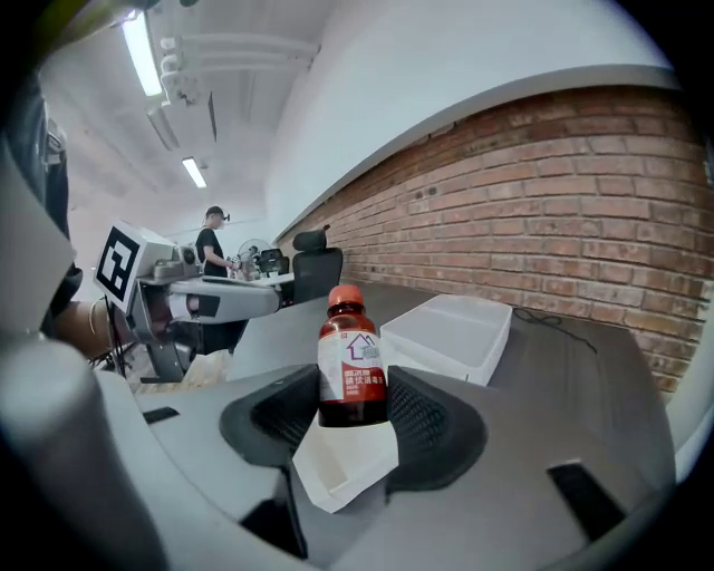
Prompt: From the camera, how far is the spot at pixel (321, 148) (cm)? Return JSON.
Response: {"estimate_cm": 104.4}

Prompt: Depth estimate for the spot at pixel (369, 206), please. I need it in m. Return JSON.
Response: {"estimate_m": 0.995}

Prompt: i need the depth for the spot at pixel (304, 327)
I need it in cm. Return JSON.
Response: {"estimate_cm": 60.3}

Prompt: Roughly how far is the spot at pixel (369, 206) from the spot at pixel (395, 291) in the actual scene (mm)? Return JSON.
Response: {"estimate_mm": 553}

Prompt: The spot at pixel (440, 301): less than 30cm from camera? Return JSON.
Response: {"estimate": false}

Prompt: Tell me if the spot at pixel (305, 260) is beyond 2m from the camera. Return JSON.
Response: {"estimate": false}

